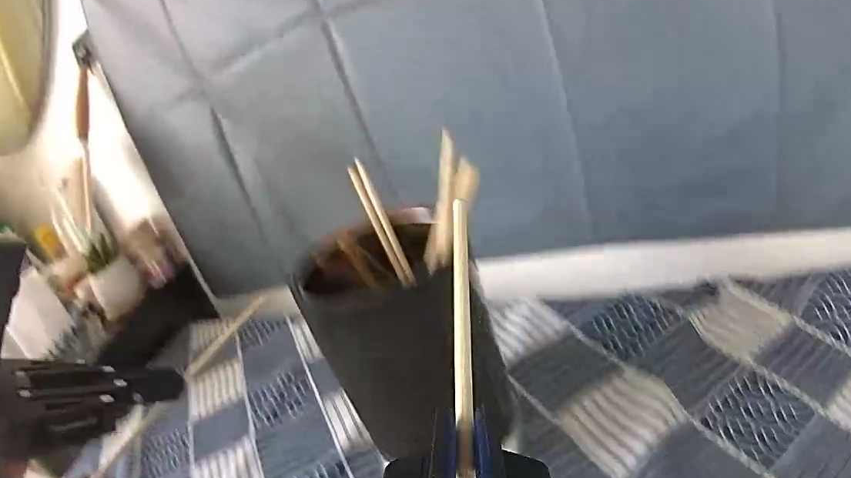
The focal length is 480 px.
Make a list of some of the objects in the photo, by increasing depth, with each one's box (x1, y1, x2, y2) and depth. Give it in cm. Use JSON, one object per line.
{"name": "black cup", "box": [291, 209, 513, 458], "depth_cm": 24.4}
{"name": "white plant pot", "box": [88, 256, 146, 322], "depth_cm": 57.0}

